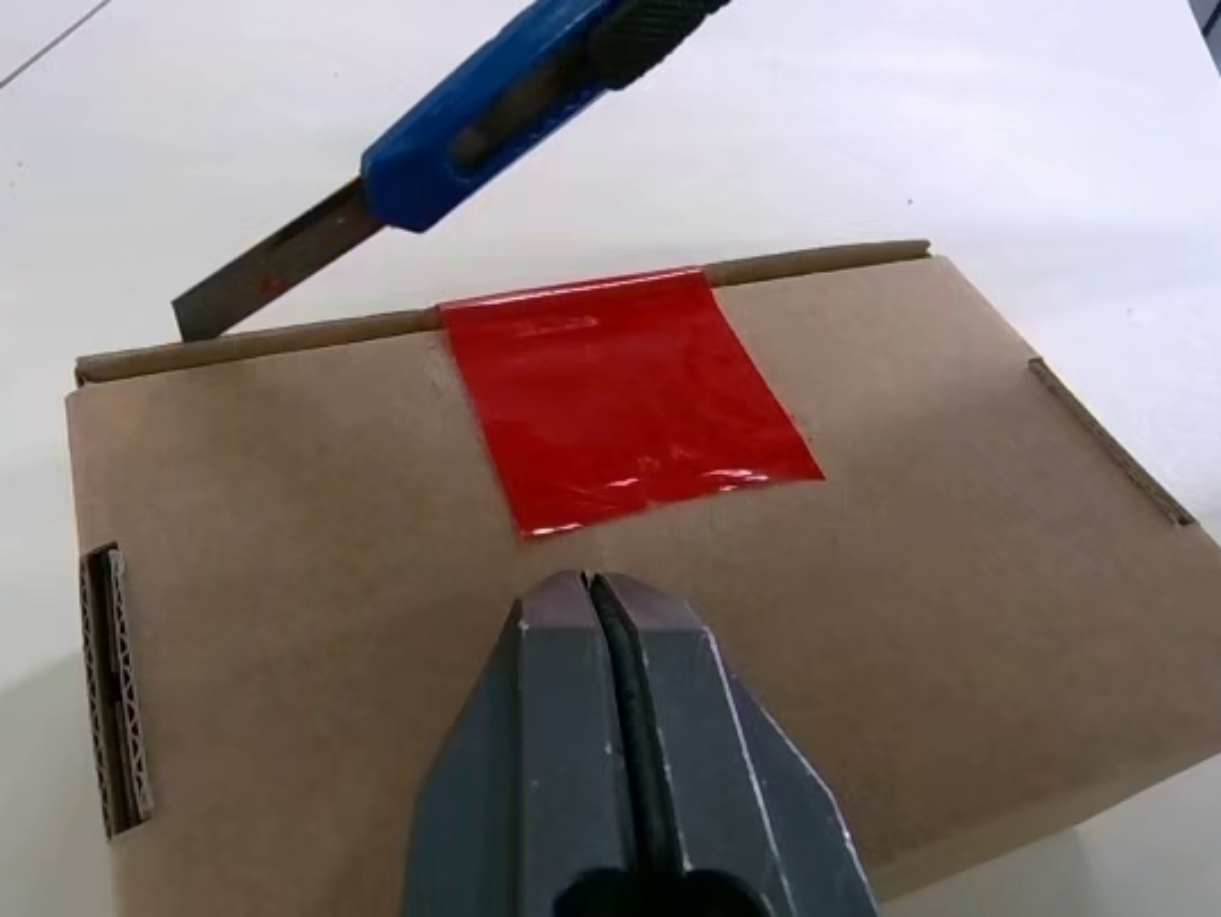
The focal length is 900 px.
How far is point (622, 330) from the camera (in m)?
0.149
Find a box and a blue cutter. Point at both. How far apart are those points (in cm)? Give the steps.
Box: pixel (995, 634), depth ~ 11.6 cm
Blue cutter: pixel (570, 51), depth ~ 10.4 cm
Difference in the image plane ~ 9.0 cm
Depth difference = 11.6 - 10.4 = 1.2 cm
Straight-line distance = sqrt(difference in the image plane**2 + depth difference**2) = sqrt(9.0**2 + 1.2**2) = 9.1 cm
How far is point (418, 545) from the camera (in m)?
0.116
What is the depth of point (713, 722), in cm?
6.7
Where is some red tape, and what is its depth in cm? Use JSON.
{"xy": [622, 402], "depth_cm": 13.8}
